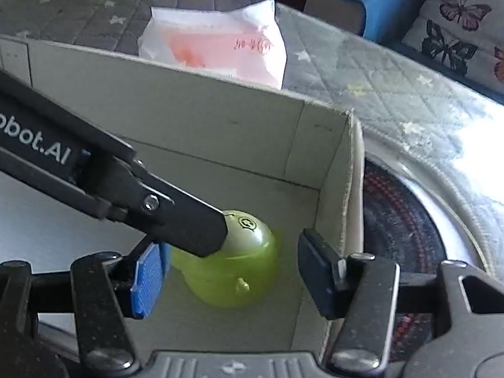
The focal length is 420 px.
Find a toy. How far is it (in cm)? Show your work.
Pixel: (242, 267)
Endpoints: (192, 292), (272, 232)
Size in pixels = sqrt((272 - 192)^2 + (292 - 232)^2) = 100 px
Physical size: about 4.8 cm
Distance = focal length * physical size / size in pixels = 420 * 4.8 / 100 = 20.2 cm
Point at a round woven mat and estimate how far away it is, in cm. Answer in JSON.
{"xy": [403, 219], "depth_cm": 28.6}
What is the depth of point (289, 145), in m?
0.28
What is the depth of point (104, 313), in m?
0.07
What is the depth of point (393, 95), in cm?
42.5
